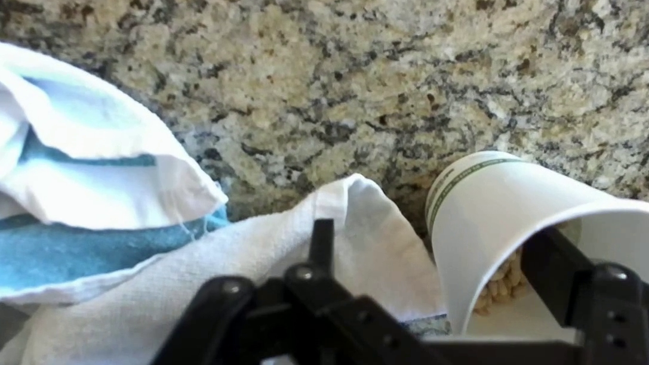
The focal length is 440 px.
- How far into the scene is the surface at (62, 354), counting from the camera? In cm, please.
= 19.6
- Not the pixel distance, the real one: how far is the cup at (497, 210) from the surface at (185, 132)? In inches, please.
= 5.9
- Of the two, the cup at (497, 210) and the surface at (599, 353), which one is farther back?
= cup at (497, 210)
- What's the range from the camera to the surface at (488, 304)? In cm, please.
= 20.1
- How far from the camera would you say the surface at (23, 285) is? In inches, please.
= 7.9
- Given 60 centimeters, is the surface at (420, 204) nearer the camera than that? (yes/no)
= yes
